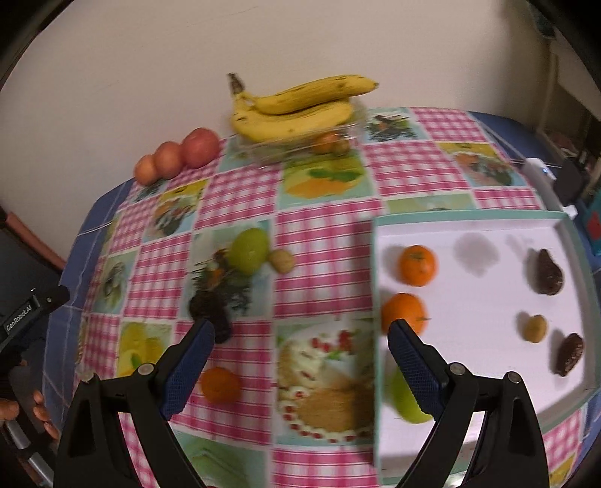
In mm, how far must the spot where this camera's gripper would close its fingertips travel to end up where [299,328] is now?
74

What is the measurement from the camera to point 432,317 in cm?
16.8

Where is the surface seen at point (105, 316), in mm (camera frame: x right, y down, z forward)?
(-314, 95, 267)

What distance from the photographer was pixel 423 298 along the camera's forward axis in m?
0.178

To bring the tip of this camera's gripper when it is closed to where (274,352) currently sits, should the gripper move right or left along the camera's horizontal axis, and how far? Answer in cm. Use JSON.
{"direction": "left", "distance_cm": 2.4}

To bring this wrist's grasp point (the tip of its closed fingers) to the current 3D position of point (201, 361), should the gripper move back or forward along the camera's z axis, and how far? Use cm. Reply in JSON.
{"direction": "back", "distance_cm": 3.9}

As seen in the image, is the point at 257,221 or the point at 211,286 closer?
the point at 211,286

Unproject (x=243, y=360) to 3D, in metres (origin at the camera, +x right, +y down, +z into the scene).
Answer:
(-0.052, 0.096, 0.195)

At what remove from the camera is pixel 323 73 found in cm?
30.6

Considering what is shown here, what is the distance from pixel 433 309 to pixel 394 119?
32.4cm

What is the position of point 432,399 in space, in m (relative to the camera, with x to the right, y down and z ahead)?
(0.048, 0.051, 0.061)

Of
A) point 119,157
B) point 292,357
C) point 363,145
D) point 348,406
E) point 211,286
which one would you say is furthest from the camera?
point 119,157

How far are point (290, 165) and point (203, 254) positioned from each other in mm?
171

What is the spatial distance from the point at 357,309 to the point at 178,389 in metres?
0.158

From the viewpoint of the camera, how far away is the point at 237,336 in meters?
0.208

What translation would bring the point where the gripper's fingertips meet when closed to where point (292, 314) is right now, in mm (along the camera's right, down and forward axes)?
(-8, 15, 77)

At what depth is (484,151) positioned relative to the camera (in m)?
0.246

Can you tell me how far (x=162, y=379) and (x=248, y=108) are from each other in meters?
0.330

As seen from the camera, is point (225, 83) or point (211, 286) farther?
point (225, 83)

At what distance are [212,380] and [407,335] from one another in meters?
0.159

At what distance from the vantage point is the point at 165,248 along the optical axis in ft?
0.963

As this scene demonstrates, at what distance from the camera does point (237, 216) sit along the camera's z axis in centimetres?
27.7

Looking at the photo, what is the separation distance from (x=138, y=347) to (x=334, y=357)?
0.796ft

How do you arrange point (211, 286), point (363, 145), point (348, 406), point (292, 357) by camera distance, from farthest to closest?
point (363, 145) > point (211, 286) > point (292, 357) > point (348, 406)

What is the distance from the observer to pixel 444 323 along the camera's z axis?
0.162m

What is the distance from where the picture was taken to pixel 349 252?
222 mm

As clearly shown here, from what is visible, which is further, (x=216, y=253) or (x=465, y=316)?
(x=216, y=253)
